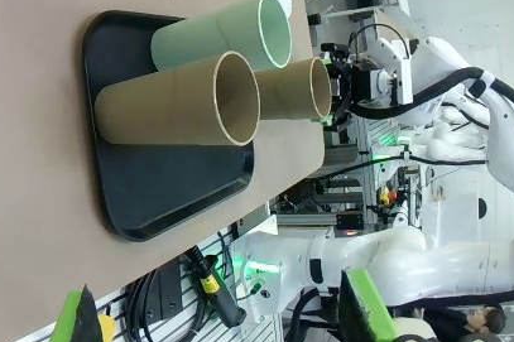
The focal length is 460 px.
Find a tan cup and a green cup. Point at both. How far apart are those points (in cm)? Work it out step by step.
Tan cup: at (201, 101), depth ≈ 38.7 cm
Green cup: at (251, 28), depth ≈ 47.7 cm
Difference across the image ≈ 9.6 cm
Depth difference = 47.7 - 38.7 = 9.0 cm
Distance = sqrt(difference across the image^2 + depth difference^2) = sqrt(9.6^2 + 9.0^2) = 13.2 cm
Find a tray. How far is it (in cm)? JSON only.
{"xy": [153, 186], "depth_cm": 54.8}
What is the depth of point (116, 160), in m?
0.499
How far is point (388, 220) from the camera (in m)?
2.367
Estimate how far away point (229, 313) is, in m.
0.861
